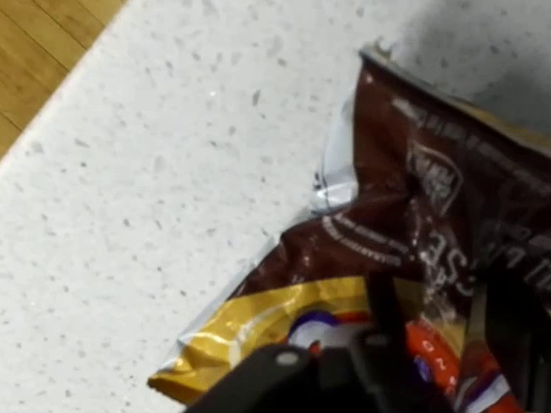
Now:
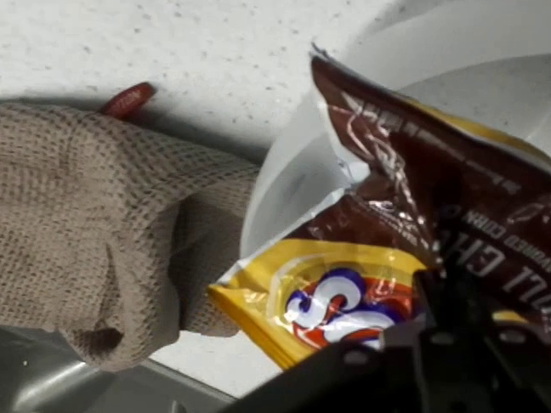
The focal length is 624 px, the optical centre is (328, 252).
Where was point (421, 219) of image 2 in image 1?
moved
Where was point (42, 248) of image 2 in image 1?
out of view
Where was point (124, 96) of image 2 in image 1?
out of view
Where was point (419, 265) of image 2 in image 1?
moved
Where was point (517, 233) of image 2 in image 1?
moved
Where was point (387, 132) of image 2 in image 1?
moved
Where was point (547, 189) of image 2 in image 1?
moved
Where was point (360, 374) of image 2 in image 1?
on the gripper
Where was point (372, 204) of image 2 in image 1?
moved
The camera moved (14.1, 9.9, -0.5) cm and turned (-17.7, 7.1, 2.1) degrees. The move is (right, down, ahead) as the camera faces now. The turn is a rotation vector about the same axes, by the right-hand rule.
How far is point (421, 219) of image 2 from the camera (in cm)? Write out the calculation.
Match in image 1: it moved, so can't triangulate
Estimated depth: about 15.3 cm
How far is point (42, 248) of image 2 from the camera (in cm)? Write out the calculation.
Match in image 1: out of view, so can't triangulate
Estimated depth: about 30.4 cm
